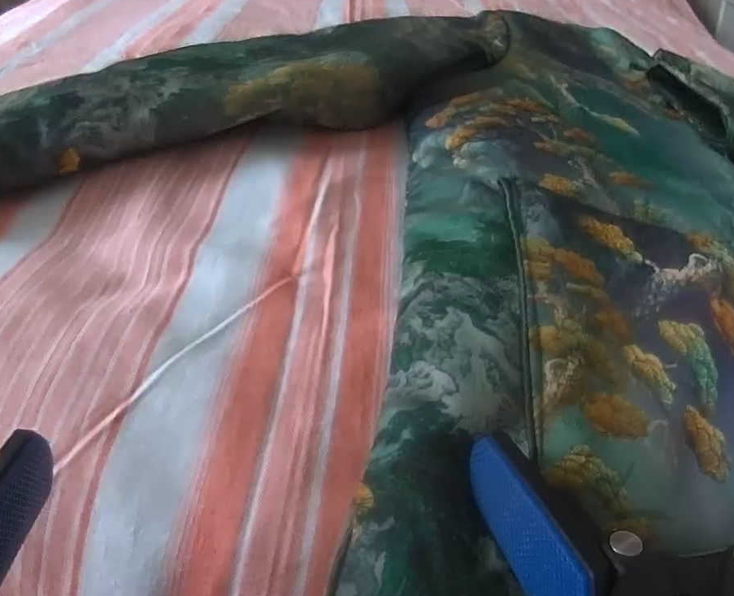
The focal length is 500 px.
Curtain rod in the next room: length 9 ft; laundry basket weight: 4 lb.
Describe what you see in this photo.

A dark green jacket with a landscape-like print of golden trees and pale swirls is laid out with one sleeve stretched to the left. It rests on a wrinkled pink, coral and pale grey striped sheet. Two gripper fingers reach in from the bottom of the view.

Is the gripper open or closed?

Open

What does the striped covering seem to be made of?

Woven fabric

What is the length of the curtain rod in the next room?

9 ft

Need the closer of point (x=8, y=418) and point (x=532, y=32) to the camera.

point (x=8, y=418)

